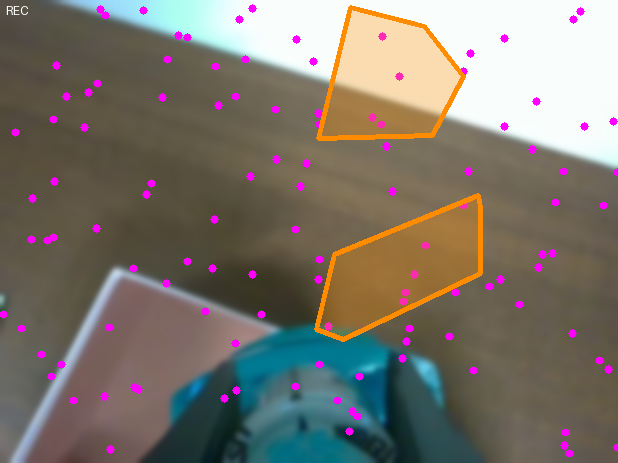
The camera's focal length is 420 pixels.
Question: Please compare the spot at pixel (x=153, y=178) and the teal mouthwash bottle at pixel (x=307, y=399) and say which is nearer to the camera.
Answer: teal mouthwash bottle at pixel (x=307, y=399)

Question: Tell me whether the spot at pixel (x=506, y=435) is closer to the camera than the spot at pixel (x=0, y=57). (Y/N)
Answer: Y

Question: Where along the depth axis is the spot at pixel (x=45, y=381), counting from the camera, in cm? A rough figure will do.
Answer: 34

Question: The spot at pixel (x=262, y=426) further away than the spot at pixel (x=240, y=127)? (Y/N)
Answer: N

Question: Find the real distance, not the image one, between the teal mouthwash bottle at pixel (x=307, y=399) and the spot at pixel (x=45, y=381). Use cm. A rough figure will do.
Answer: 36

